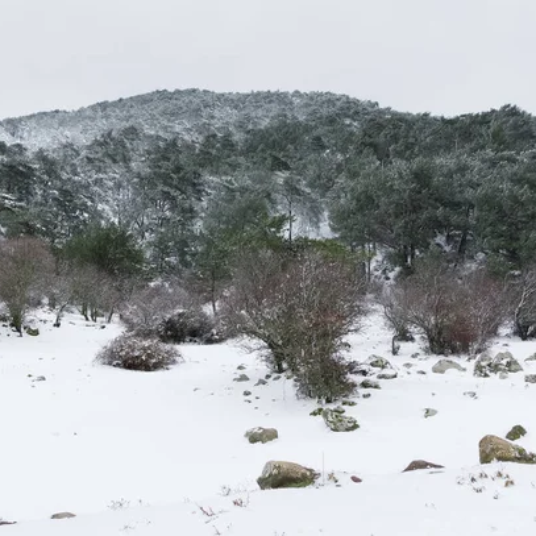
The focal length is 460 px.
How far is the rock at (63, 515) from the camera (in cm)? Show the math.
Edge pixels: (50, 516), (75, 514)
Real size ≈ 32.4 cm
Apparent size = √((75 − 50)² + (516 − 514)²) = 25 px
Distance = focal length × real size ÷ apparent size = 460 × 32.4 ÷ 25 = 596.2 cm
